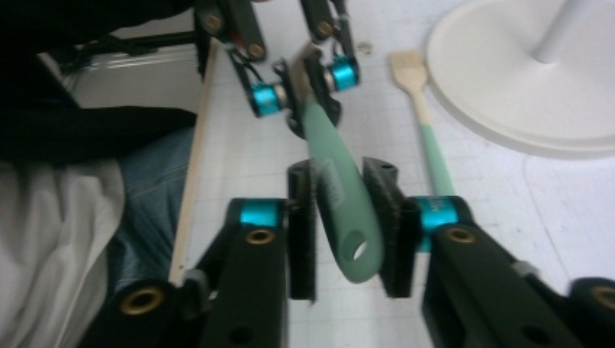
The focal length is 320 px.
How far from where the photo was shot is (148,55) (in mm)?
1396

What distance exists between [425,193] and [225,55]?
26.6 centimetres

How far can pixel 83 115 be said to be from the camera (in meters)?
0.322

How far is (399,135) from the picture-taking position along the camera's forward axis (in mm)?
277

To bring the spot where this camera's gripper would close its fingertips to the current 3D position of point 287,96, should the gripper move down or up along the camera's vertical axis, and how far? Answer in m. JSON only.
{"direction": "up", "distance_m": 0.046}

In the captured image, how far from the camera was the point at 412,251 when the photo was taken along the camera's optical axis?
7.9cm

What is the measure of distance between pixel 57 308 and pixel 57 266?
3.7 centimetres

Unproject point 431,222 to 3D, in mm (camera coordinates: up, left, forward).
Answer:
(-12, -31, 77)

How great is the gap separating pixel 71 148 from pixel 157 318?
0.352m

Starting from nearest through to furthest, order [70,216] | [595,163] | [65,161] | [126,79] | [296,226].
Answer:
[296,226] → [595,163] → [70,216] → [65,161] → [126,79]

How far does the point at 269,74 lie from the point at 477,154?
0.217 m

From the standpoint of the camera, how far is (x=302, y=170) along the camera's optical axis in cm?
9.7

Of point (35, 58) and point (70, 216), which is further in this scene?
point (35, 58)

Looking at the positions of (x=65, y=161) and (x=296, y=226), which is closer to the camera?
(x=296, y=226)

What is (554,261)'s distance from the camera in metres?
0.212

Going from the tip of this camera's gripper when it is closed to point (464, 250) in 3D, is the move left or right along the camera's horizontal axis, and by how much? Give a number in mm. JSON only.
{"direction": "right", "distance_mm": 24}

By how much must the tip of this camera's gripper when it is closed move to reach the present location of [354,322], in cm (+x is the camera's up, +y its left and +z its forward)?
(-9.1, -2.3, 9.7)

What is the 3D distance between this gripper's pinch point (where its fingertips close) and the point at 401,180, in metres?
0.159

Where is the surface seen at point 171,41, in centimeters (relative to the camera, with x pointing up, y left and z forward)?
(59.3, 60.2, 139.5)

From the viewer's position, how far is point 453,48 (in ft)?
1.007

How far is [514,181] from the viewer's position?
24.3 cm

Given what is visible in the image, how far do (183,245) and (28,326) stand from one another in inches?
5.66

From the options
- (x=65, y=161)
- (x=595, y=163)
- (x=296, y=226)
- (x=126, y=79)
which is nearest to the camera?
(x=296, y=226)

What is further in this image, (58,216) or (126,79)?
(126,79)

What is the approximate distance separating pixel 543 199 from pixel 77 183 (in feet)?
1.411

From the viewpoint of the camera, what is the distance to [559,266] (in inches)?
8.28

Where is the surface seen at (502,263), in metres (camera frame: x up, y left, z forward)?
(-0.017, -0.038, 0.061)
